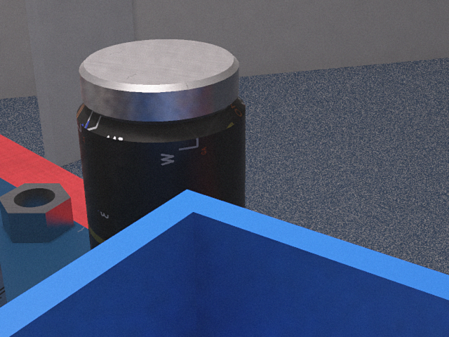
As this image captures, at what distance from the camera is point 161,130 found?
0.26m

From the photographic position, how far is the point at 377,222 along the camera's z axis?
2227 mm

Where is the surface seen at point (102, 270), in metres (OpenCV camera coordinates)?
(-0.035, 0.029, 0.205)

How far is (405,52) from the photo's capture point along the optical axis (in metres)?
3.66

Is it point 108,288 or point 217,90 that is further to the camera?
point 217,90

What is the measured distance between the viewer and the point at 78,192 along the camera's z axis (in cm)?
41.4

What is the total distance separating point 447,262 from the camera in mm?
2025

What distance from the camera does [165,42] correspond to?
299 millimetres

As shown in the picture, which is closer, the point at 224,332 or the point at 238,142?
the point at 224,332

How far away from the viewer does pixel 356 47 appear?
3574 mm

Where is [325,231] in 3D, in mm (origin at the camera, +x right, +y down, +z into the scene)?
(308, 191, 2184)

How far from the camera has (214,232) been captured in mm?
233

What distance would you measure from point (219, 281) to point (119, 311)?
0.04 meters

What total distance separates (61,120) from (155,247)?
2.39 m

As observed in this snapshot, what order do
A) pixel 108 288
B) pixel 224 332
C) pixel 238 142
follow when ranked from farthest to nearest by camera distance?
pixel 238 142, pixel 224 332, pixel 108 288

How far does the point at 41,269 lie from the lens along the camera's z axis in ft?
1.11

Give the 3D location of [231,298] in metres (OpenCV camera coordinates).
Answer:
(0.002, 0.043, 0.240)

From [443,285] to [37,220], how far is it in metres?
0.22

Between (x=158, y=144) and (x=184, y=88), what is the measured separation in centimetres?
2.2

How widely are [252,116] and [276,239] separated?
2812 mm

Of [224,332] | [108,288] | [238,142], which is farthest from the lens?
[238,142]
